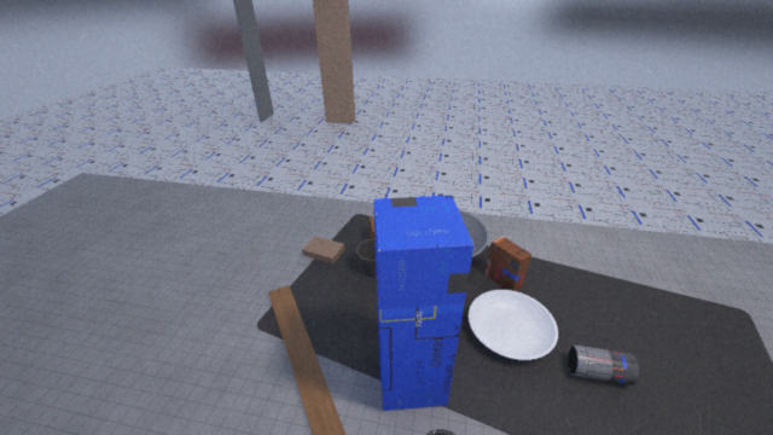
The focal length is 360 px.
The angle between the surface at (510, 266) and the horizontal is 90°.
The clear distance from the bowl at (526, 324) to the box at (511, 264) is 1.2 cm.
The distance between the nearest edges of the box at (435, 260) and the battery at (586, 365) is 14.6 cm.
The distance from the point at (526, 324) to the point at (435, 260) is 27.2 cm.
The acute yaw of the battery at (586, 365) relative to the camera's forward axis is 78°.
